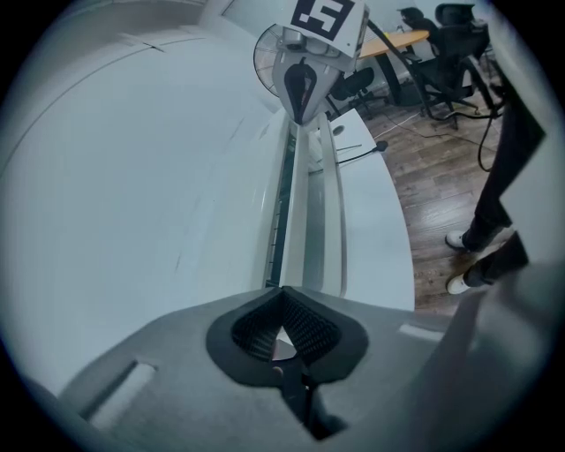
Check whether the distance from the camera to the point at column 362, row 227 is below 20 centimeters.
(A) No (B) Yes
A
Check whether the distance from the camera to the point at column 185, row 172 is below 120 centimeters.
(A) No (B) Yes
B
Check whether the distance from the camera to the point at column 259, row 111 is below 40 centimeters.
(A) No (B) Yes
A
